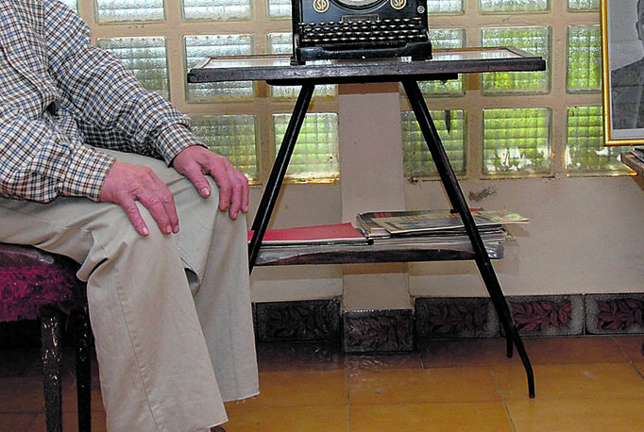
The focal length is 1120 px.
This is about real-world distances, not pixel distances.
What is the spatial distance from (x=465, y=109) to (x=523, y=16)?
332 millimetres

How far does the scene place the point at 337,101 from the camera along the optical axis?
3.35 m

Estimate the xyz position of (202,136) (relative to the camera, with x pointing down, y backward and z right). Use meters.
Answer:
(-0.25, -3.47, -0.37)

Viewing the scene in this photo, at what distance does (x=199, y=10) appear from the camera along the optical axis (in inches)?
132

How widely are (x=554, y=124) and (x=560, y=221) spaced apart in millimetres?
300

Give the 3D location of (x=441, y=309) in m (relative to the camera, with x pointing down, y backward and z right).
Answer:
(0.29, -3.52, 0.37)

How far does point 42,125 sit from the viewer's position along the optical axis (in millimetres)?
2268

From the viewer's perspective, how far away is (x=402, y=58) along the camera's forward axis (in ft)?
9.31

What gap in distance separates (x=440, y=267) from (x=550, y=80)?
2.18 feet

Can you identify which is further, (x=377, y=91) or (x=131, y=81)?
(x=377, y=91)

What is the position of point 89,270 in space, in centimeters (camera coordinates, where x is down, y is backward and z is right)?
(11, -223, -46)

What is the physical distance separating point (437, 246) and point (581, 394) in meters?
0.55

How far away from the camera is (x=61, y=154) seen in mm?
2242

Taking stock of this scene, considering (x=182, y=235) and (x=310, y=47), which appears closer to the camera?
(x=182, y=235)

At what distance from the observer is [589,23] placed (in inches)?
132

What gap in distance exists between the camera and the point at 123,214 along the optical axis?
2238 millimetres

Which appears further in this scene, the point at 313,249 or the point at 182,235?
the point at 313,249

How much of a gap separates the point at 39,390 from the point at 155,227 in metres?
1.16

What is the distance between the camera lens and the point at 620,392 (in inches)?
120

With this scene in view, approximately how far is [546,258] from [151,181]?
162 centimetres

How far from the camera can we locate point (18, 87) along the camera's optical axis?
249 cm
